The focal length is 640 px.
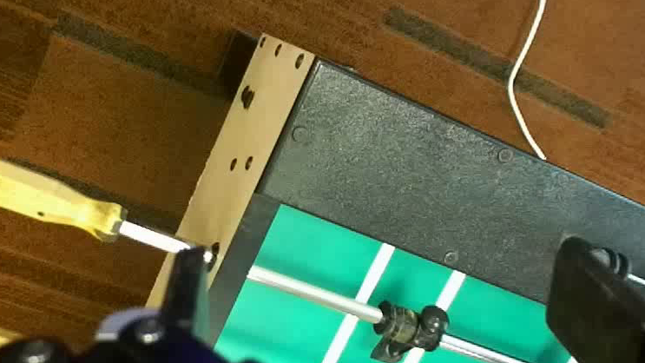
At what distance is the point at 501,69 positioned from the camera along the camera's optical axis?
1.428m

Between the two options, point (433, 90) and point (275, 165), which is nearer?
point (275, 165)

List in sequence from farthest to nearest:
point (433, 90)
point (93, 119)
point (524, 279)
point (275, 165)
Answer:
1. point (433, 90)
2. point (93, 119)
3. point (524, 279)
4. point (275, 165)

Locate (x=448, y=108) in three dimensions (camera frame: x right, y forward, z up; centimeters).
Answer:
(26.9, 142.6, 15.7)

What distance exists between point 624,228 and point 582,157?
3.217 ft

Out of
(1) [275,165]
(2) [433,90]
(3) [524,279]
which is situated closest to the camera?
(1) [275,165]

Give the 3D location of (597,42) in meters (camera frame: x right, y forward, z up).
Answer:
(0.598, 1.481, 0.303)

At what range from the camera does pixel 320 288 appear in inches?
26.02

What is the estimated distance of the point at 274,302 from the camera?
69.5 cm

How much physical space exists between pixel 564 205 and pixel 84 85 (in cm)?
92.6

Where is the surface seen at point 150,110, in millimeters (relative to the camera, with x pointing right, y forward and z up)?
(-345, 1251, 142)

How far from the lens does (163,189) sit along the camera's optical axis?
1.296 metres

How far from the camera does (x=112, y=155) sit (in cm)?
125.1

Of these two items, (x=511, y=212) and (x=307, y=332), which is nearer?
(x=511, y=212)

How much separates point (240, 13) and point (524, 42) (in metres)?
0.615

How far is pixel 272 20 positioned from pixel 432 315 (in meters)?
0.798

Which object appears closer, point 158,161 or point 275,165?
point 275,165

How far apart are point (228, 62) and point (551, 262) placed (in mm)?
815

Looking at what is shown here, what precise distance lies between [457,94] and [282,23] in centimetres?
41.4

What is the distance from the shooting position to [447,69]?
1.400 meters

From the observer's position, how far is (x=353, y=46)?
1.332m

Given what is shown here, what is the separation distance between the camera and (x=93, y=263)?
127.2cm

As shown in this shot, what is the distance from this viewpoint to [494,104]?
4.747 feet
